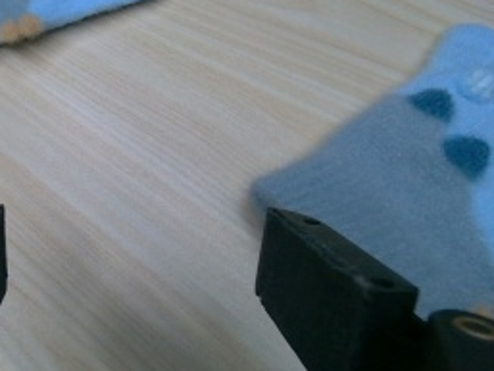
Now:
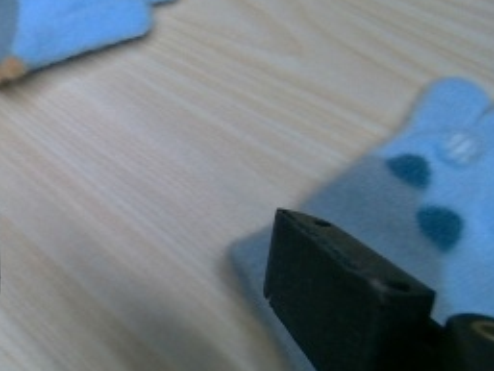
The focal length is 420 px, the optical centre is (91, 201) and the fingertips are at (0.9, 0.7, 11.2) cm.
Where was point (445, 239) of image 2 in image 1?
[473, 165]
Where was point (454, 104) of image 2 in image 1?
[473, 46]
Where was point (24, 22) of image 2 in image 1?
out of view
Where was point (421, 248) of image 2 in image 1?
[449, 177]
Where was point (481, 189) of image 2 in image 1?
out of view
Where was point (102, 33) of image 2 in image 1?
out of view
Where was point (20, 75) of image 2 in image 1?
[37, 33]
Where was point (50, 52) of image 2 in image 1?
[67, 11]
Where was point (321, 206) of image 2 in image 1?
[344, 143]
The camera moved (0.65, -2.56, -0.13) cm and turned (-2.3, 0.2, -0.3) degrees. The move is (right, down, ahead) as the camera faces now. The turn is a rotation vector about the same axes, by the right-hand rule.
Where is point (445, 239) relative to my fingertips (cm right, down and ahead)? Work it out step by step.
Match in image 1: (473, 165)
Lens distortion: small
With the camera's turn undone = (473, 165) rotated by (2.3, -0.2, 0.3) degrees = (472, 150)
Parallax in y = 150 - 239 = -89 px
Pixels from centre = 150 - 201 = -51 px
Depth = (focal length * move down - pixels from centre * move ahead) / parallax = (420 * (-2.56) - (-51) * (-0.13)) / (-89) = (-1075.2 - 6.63) / (-89) = -1081.83 / (-89) = 12.2 cm
Right of the camera = (x - centre x) * depth / focal length = (445 - 91) * 12.2 / 420 = 10.3 cm
Down from the camera = (y - centre y) * depth / focal length = (239 - 201) * 12.2 / 420 = 1.1 cm
From the fingertips = (right, down, depth) - fingertips = (10.3, 1.1, 12.2) - (0.9, 0.7, 11.2) = (9.4, 0.4, 1.0) cm
Between the fingers? no
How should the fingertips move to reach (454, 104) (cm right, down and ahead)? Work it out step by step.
Match in image 1: (473, 46)
Lens distortion: small
With the camera's turn undone = (473, 46) rotated by (2.3, -0.2, 0.3) degrees = (477, 29)
Parallax in y = 29 - 104 = -75 px
Pixels from centre = 29 - 201 = -172 px
Depth = (focal length * move down - pixels from centre * move ahead) / parallax = (420 * (-2.56) - (-172) * (-0.13)) / (-75) = (-1075.2 - 22.36) / (-75) = -1097.56 / (-75) = 14.6 cm
Right of the camera: about 12.8 cm
Down from the camera: about -3.4 cm
From the fingertips = (right, down, depth) - fingertips = (12.8, -3.4, 14.6) - (0.9, 0.7, 11.2) = (11.9, -4.1, 3.4) cm
Between the fingers? no
